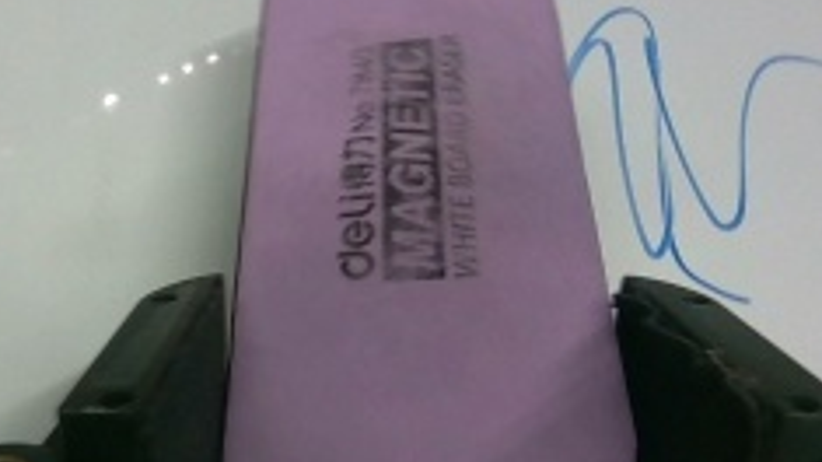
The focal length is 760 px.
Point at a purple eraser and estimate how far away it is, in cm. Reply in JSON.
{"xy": [428, 421], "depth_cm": 8.7}
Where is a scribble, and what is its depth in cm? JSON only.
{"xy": [673, 155], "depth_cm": 16.8}
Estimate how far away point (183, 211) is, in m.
0.145
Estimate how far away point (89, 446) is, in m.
0.070
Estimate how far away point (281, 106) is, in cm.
11.0
